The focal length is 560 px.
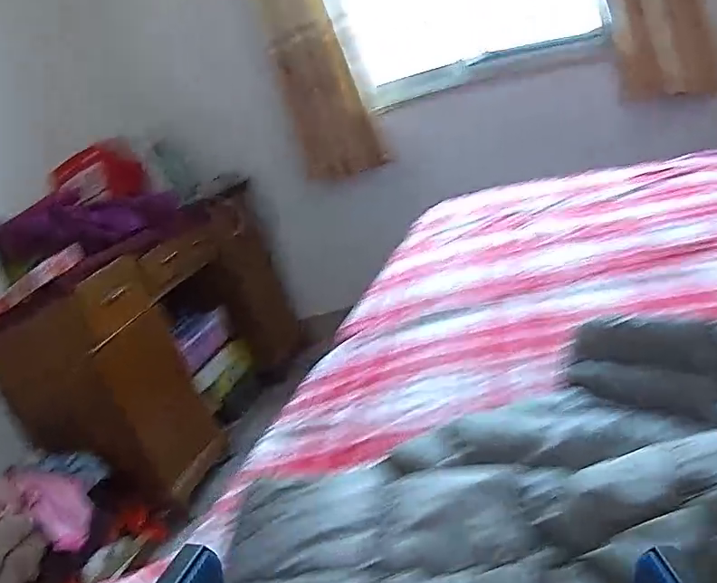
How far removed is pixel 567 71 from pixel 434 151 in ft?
1.940

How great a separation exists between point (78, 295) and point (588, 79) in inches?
70.85

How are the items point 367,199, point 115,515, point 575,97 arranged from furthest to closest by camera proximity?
point 367,199 > point 575,97 > point 115,515

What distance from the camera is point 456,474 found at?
0.917 feet

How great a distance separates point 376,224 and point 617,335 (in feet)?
6.309

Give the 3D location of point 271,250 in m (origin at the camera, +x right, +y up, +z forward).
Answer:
(-0.375, 0.183, 2.390)

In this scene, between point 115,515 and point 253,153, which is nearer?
point 115,515

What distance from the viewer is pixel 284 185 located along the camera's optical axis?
7.495ft

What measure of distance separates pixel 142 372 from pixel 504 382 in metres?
1.277

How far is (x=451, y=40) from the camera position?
2010 millimetres

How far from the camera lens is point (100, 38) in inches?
88.46

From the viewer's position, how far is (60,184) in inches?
76.91

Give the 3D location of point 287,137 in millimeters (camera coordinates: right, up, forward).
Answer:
(-295, 633, 2209)

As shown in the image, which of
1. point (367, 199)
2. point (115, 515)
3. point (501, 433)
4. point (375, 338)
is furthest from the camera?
point (367, 199)

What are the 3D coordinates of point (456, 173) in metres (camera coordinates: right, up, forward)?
(0.364, 0.459, 2.089)

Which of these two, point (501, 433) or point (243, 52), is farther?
point (243, 52)

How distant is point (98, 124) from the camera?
7.415 feet

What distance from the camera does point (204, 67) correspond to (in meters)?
2.190

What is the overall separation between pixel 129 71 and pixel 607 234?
2.277m

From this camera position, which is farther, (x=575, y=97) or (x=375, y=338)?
(x=575, y=97)

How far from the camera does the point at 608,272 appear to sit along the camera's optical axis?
604mm

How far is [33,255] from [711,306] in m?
1.603

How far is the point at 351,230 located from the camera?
7.476ft
